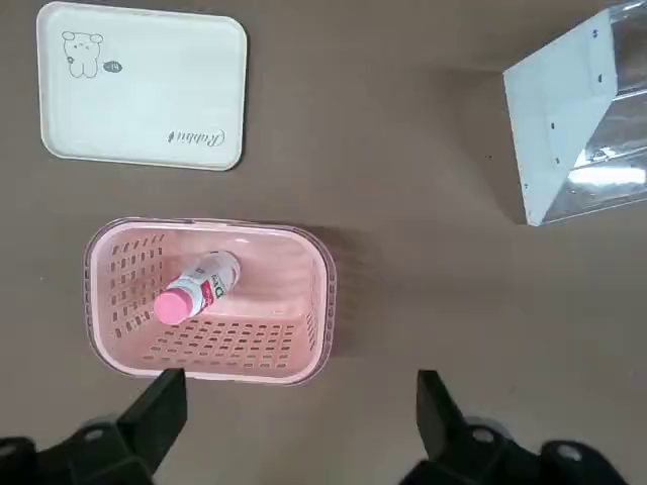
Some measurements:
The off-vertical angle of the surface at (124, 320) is 5 deg.
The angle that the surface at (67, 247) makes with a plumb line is 90 deg.
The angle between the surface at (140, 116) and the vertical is 90 deg.
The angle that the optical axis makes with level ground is 82 deg.
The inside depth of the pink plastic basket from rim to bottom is 17.2 centimeters.
